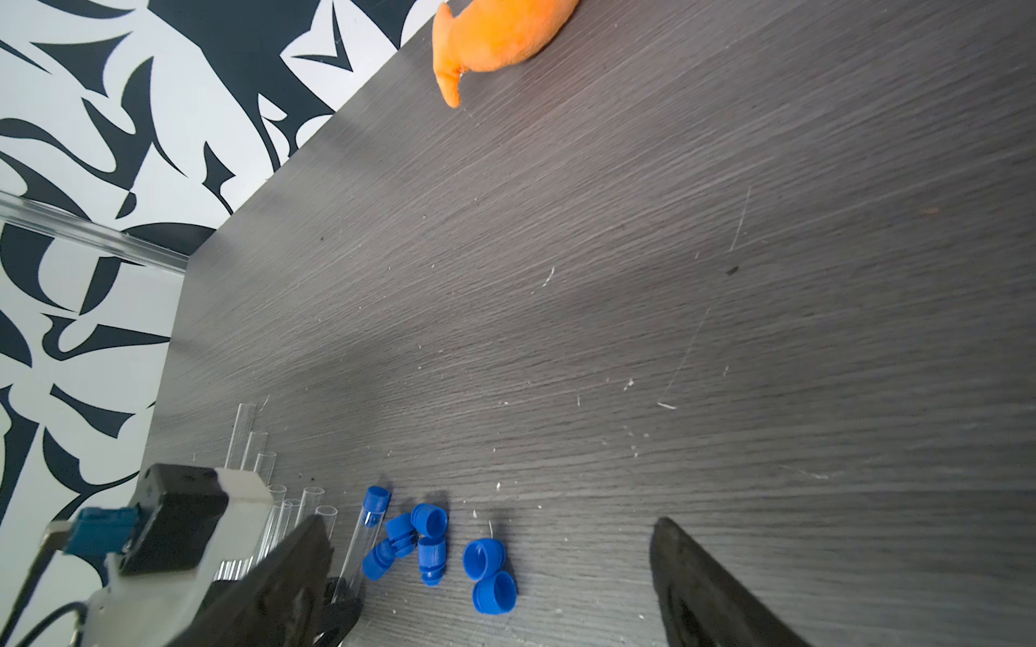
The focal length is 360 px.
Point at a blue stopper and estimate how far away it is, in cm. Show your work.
Location: (483, 553)
Endpoints: (463, 566), (505, 547)
Apparent size = √((505 - 463)² + (566 - 547)²) = 46 px
True size ≈ 2.2 cm
Distance from the camera = focal length · true size / apparent size = 360 · 2.2 / 46 = 17.2 cm
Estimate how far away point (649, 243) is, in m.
0.182
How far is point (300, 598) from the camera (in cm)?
6.8
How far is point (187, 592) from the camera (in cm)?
14.4
